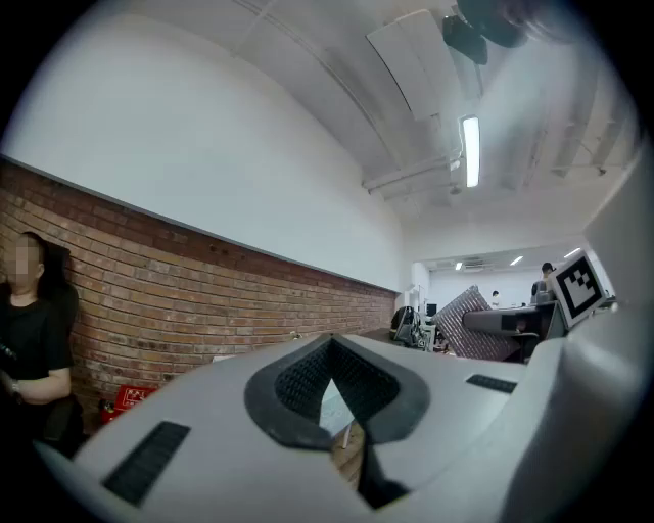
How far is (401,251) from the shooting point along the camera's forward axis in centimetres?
312.9

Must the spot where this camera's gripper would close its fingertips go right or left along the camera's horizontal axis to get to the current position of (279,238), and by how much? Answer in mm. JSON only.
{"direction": "left", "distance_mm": 314}

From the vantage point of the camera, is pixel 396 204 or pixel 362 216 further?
pixel 396 204

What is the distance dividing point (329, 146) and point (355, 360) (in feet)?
6.540

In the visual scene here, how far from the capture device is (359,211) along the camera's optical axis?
6.059ft

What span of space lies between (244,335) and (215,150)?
3.722 feet

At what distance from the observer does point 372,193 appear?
2.182 meters

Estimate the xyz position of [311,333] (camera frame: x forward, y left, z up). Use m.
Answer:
(1.262, 0.134, -0.639)

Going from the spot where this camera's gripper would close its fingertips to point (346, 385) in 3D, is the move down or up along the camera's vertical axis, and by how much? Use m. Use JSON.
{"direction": "down", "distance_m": 0.029}

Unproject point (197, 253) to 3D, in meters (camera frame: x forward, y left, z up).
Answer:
(0.707, 0.712, 0.035)

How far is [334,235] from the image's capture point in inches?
55.91

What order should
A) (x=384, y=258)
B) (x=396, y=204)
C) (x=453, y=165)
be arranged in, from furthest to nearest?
(x=396, y=204), (x=384, y=258), (x=453, y=165)

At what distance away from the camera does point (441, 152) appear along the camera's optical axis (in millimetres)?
1630

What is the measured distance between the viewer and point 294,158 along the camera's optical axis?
1.130m

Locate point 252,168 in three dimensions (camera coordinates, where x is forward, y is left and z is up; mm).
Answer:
(852, 474, 596)

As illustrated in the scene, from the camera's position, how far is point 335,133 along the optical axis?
5.276 ft

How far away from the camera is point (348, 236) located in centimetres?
160.3

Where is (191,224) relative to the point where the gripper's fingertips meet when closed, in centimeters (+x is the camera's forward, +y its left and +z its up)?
(47.8, 65.3, 22.6)

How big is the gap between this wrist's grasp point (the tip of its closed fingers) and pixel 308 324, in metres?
1.253

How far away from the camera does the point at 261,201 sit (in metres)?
0.888

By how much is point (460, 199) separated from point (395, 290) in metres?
2.359

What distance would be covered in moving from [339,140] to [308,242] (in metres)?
1.553

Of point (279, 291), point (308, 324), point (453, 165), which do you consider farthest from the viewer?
point (453, 165)

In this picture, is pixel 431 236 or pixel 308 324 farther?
pixel 431 236

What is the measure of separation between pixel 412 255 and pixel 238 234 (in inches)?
129.07

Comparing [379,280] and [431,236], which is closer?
[379,280]

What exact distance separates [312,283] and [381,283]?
1251 millimetres
